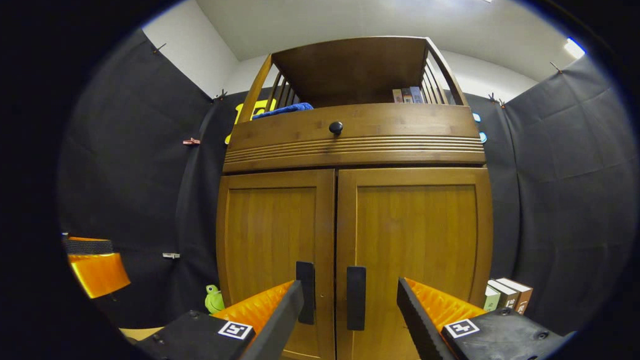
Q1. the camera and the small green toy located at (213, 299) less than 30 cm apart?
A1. No

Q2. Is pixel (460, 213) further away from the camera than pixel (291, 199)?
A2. No

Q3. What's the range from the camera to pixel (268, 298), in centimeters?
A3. Approx. 10.9 cm

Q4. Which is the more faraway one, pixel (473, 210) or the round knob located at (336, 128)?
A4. The round knob located at (336, 128)

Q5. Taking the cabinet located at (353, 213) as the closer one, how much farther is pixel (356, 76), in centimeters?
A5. Approx. 40.2 cm

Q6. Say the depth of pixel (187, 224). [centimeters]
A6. Approx. 85.5 cm

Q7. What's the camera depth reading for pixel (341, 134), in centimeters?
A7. Approx. 37.0 cm

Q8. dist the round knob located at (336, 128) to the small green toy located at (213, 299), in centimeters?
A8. Approx. 64.7 cm

